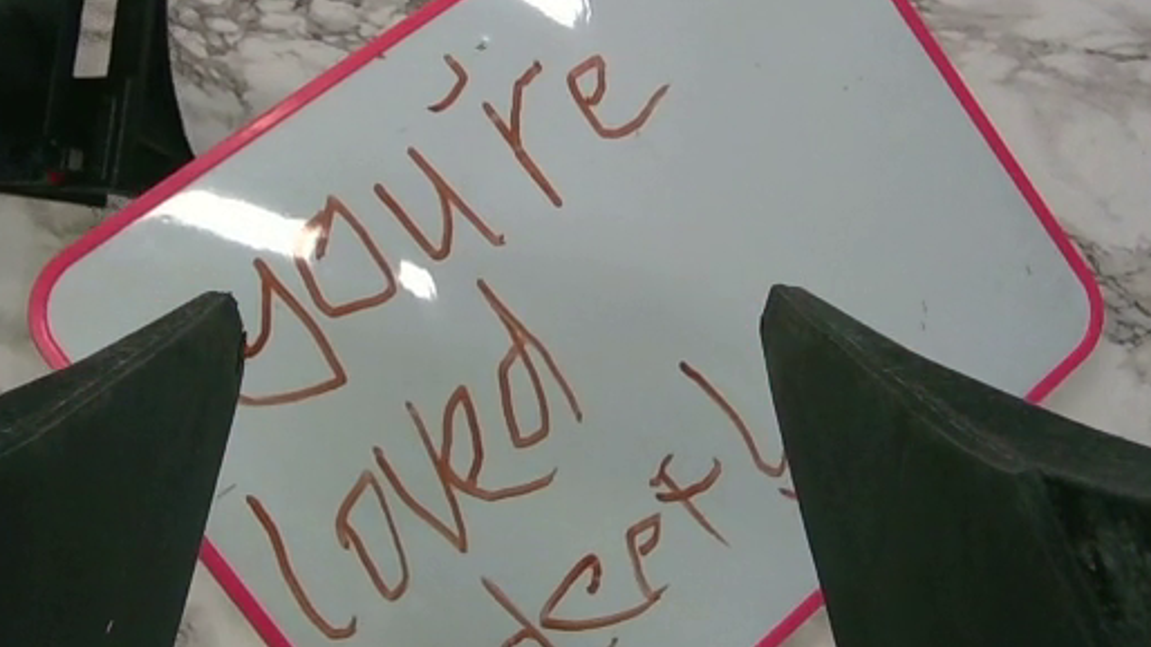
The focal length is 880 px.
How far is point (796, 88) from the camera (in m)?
0.356
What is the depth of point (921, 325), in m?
0.360
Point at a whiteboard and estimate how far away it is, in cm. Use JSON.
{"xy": [509, 504], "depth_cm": 32.4}
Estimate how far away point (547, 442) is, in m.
0.328
